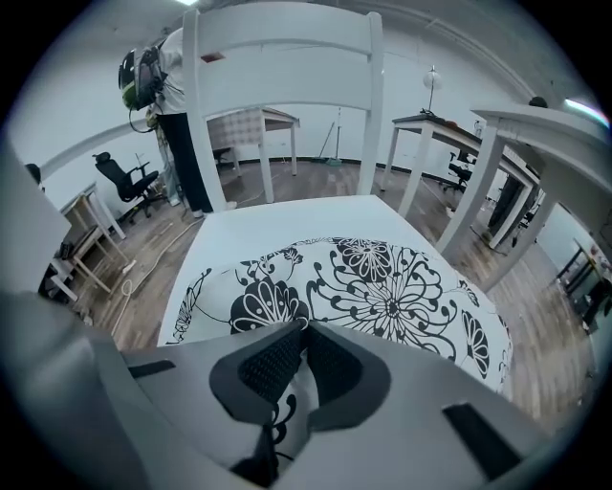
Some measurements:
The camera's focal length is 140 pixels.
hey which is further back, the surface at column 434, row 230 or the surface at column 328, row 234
The surface at column 434, row 230.
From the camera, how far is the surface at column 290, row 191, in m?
~1.440 metres.
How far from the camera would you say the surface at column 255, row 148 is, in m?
~2.496 metres.
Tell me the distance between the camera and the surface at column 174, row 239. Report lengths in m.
~0.896 metres.
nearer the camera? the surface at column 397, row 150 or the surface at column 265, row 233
The surface at column 265, row 233.
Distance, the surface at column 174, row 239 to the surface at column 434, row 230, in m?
~2.090 metres.
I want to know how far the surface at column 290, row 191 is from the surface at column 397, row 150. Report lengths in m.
~2.345 metres.
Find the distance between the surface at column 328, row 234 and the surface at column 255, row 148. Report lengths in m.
~3.216 metres.
